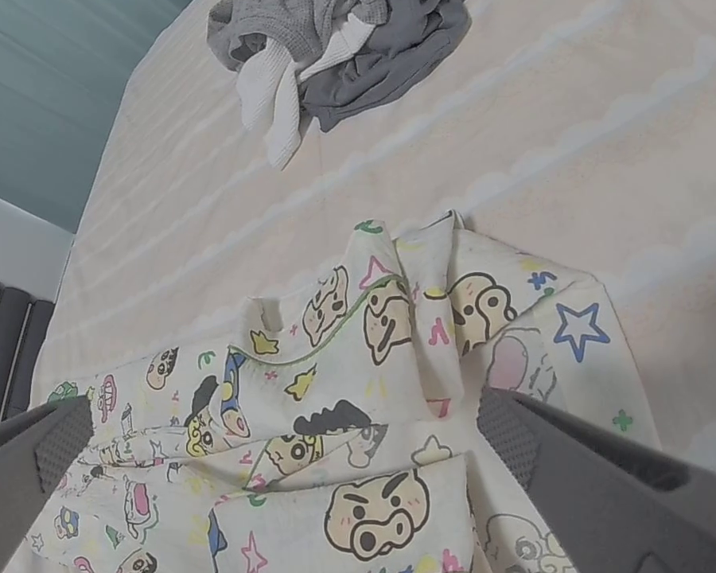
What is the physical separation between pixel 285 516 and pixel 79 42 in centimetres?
174.6

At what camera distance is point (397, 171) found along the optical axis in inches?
10.94

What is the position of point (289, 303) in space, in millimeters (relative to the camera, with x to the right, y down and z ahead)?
(-49, 13, 300)

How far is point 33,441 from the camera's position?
6.5cm

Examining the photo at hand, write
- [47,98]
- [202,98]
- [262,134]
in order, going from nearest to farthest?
[262,134] → [202,98] → [47,98]

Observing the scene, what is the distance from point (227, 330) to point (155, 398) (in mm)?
92

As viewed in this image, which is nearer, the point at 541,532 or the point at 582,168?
the point at 541,532

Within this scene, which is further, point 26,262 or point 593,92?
point 26,262

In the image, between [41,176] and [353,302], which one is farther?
[41,176]

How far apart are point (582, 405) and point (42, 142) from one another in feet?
7.11

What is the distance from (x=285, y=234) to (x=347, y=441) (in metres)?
0.17

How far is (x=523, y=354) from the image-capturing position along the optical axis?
19.5 centimetres

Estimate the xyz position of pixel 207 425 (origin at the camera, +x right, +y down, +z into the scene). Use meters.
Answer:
(-0.101, 0.100, 0.275)

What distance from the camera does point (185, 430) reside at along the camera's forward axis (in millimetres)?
295

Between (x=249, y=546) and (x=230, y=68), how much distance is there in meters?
0.55

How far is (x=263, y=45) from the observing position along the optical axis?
34.4 cm

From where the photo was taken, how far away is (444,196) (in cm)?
24.9

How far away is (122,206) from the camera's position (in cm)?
62.9

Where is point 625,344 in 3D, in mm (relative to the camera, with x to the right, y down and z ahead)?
(115, 28, 168)

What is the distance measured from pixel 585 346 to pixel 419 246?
9.0cm

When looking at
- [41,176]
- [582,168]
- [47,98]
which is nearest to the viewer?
[582,168]

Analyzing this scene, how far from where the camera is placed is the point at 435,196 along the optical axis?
0.25 meters

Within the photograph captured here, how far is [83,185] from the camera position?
5.837ft
